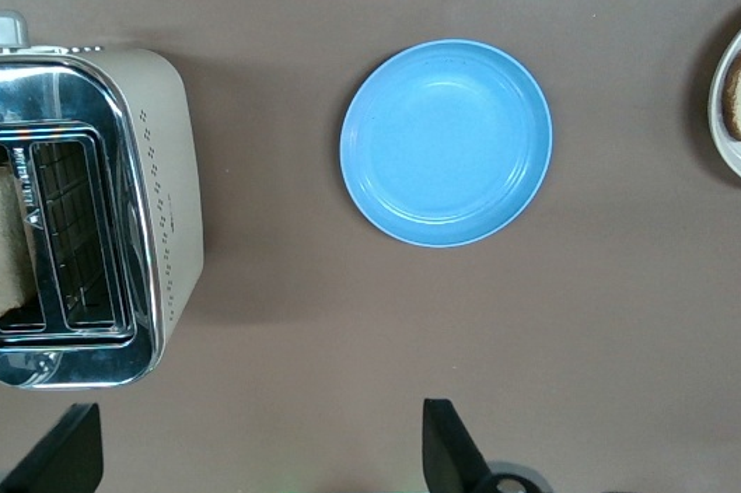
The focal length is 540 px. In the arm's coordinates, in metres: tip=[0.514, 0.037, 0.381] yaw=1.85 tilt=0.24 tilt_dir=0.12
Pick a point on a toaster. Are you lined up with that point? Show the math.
Toaster: pixel (58, 235)
Where the gripper would land: (303, 142)
Gap right in the picture ≈ -0.172 m
Gap up in the picture ≈ -0.029 m
Picture right, in the arm's axes = (cos(yaw), sin(yaw)) = (cos(1.85), sin(1.85)) = (-0.276, 0.961)
Picture up, in the arm's axes = (-sin(yaw), cos(yaw)) = (-0.961, -0.276)
Move = gap right · picture right + gap up · picture up = -0.172 · (-0.276, 0.961) + (-0.029) · (-0.961, -0.276) = (0.075, -0.157) m
New position = tip + move = (0.514, 0.037) + (0.075, -0.157) = (0.589, -0.120) m
Distance to move = √(0.075² + (-0.157)²) = 0.174 m
Lined up (within 0.02 m)? 0.174 ≥ 0.02, so no
